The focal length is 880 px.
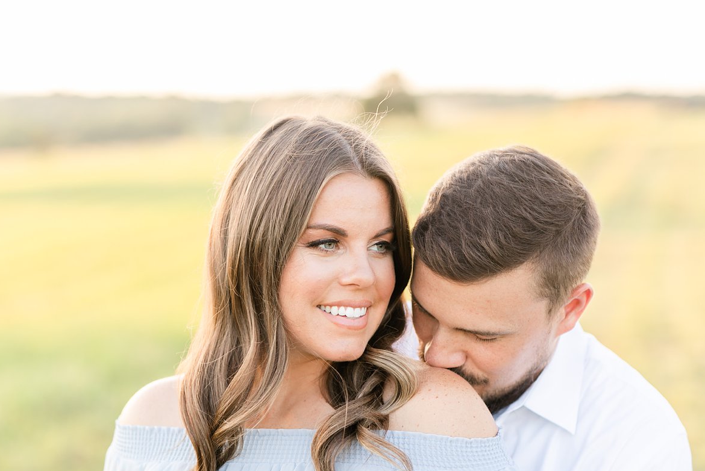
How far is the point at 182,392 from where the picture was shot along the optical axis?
2596 millimetres

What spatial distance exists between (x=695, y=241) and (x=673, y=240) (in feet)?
1.65

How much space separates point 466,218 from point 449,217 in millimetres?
56

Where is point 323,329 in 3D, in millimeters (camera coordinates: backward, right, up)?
(-2400, -80, -258)

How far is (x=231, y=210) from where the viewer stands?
2.53 m

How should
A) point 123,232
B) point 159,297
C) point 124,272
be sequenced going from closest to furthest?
1. point 159,297
2. point 124,272
3. point 123,232

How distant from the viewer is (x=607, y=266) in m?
18.4

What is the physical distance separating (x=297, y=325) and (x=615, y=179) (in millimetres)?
29766

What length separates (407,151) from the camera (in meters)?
30.2

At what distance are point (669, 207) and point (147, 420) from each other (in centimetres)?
2573

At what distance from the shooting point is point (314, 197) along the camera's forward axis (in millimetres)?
2366

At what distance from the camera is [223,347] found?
8.59 feet

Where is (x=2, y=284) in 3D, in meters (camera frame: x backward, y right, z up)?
(-17.62, -7.03, -0.99)

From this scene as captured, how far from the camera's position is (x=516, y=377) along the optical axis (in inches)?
105

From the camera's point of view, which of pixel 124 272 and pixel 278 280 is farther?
pixel 124 272

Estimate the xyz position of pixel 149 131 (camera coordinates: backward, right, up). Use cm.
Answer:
(-3009, -693, 353)

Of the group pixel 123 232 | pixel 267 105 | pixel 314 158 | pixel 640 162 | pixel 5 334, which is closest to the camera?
pixel 314 158

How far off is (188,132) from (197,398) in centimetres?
2885

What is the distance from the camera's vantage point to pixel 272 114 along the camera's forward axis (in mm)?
2723

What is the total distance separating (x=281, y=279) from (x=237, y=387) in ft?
1.16

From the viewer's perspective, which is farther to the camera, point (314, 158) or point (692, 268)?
point (692, 268)

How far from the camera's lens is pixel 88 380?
32.6ft

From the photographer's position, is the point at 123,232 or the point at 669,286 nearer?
the point at 669,286
